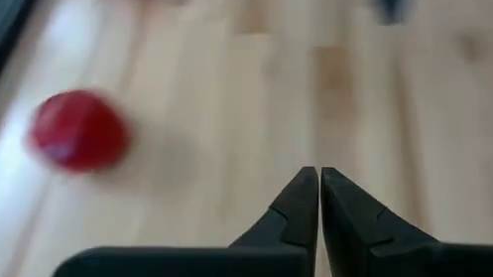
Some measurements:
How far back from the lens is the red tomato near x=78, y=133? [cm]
Along the camera's viewing axis, the red tomato near x=78, y=133 is 23.4 centimeters out.
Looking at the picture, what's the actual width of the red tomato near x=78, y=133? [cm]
Width-wise, the red tomato near x=78, y=133 comes in at 6.6 centimeters.
